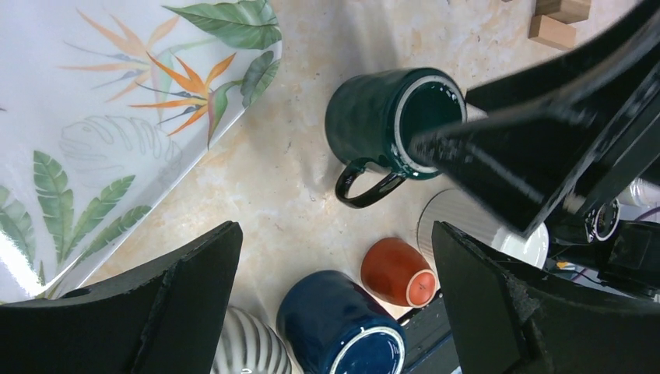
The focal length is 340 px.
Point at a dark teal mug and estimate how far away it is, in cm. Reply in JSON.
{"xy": [392, 104], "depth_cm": 22.5}
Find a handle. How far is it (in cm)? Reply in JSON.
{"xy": [360, 202], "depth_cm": 28.5}
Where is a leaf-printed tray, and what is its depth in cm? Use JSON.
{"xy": [145, 72], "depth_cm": 22.2}
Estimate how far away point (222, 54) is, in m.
0.243
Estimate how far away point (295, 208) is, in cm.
29.7
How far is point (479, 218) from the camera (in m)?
0.314
